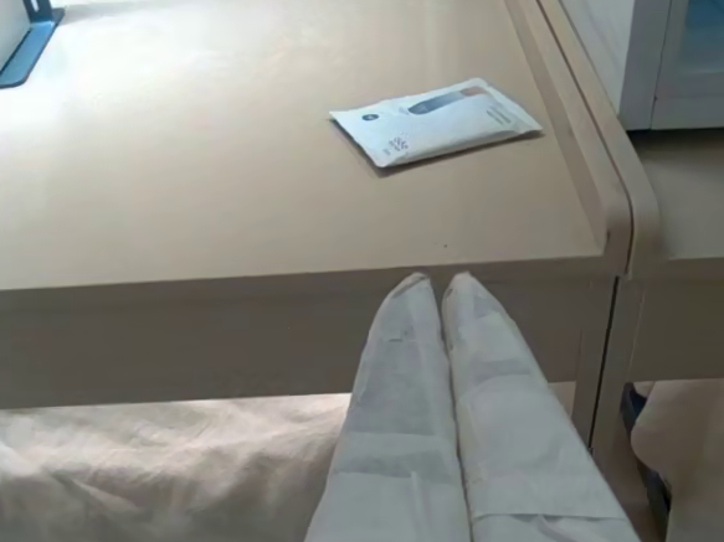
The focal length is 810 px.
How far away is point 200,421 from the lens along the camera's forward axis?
0.79 metres

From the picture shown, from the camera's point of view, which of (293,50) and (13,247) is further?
(293,50)

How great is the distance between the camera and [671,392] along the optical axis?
0.77 meters

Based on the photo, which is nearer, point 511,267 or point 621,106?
point 511,267

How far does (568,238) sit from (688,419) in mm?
404

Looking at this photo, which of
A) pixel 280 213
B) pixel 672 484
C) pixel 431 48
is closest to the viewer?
pixel 280 213

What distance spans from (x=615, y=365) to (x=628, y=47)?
0.20 m

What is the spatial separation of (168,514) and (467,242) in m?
0.45

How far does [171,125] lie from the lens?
2.049 ft

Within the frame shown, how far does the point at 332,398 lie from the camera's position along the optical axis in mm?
759

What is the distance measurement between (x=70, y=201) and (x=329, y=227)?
18.2 centimetres

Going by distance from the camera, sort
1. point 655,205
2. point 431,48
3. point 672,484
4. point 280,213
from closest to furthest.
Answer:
1. point 655,205
2. point 280,213
3. point 431,48
4. point 672,484

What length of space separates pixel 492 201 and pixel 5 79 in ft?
1.52

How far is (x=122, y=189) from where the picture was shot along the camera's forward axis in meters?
0.55

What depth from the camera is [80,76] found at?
0.72m

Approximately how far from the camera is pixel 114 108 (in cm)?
65.8

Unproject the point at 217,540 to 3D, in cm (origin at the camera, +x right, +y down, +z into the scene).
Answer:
(-13.9, 25.8, 75.4)

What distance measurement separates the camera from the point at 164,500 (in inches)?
29.61

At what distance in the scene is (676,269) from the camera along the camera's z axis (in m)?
0.45

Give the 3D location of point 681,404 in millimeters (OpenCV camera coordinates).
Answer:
(308, 130, 770)

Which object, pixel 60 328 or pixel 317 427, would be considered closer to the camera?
pixel 60 328

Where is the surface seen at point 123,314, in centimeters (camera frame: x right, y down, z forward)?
(-14.0, 2.6, 47.6)

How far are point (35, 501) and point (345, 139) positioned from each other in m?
0.48
